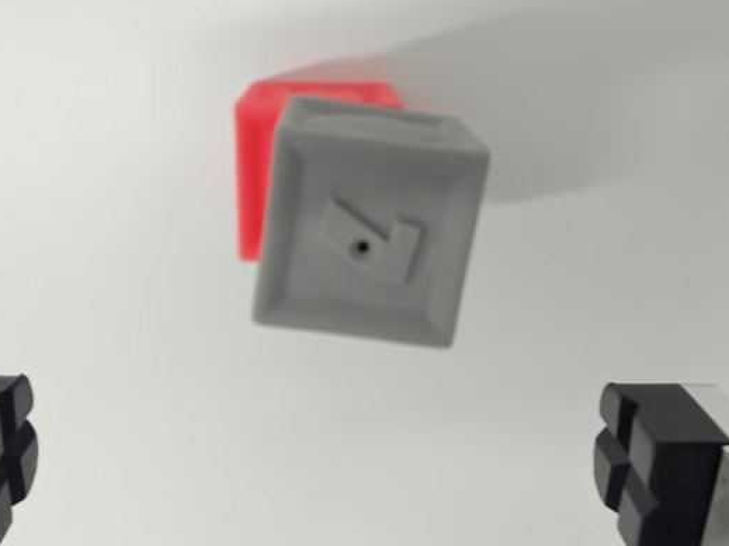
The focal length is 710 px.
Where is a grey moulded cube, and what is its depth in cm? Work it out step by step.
Pixel: (377, 187)
Endpoints: (268, 208), (472, 236)
Apparent span = √((472 − 268)² + (236 − 208)²) = 206 px
Physical span ≈ 5.2 cm
Distance = focal length × physical span / apparent span = 710 × 5.2 / 206 = 17.9 cm
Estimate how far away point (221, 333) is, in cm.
30.3
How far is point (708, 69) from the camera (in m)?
0.272
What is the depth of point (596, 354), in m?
0.305
